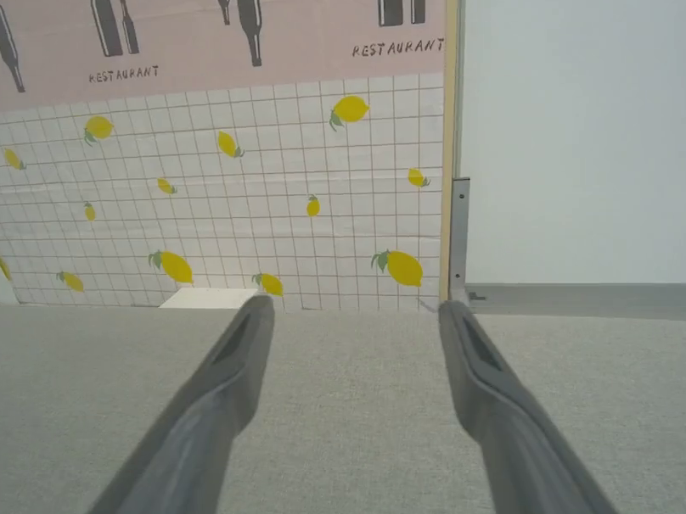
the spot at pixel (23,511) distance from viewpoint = 10 inches.
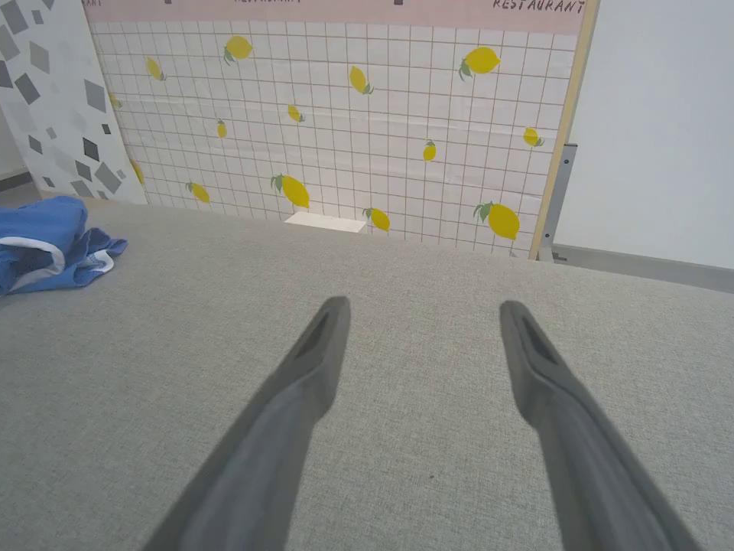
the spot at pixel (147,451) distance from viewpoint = 10 inches.
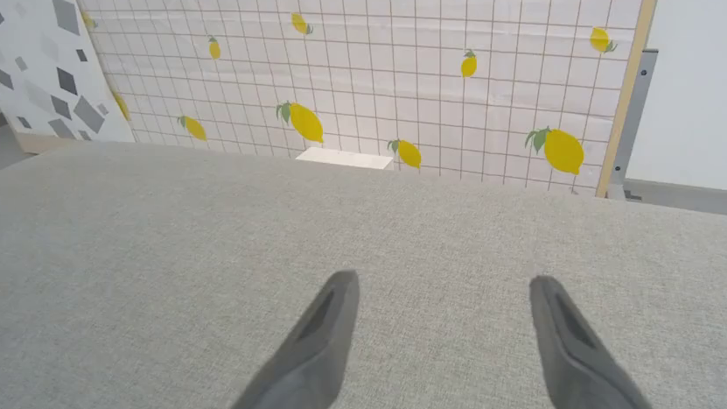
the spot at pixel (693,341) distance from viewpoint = 9 inches.
